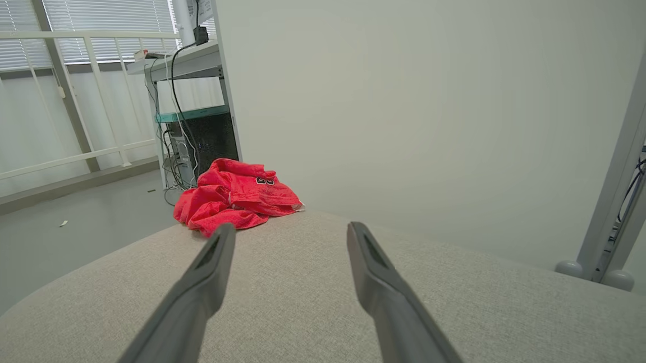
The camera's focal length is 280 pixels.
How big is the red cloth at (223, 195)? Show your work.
True span ≈ 21.7 cm
Edge pixels: (176, 205), (281, 183)
Apparent span = √((281 − 176)² + (205 − 183)²) = 107 px
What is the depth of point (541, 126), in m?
0.46
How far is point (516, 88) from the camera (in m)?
0.46
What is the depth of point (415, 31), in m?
0.54
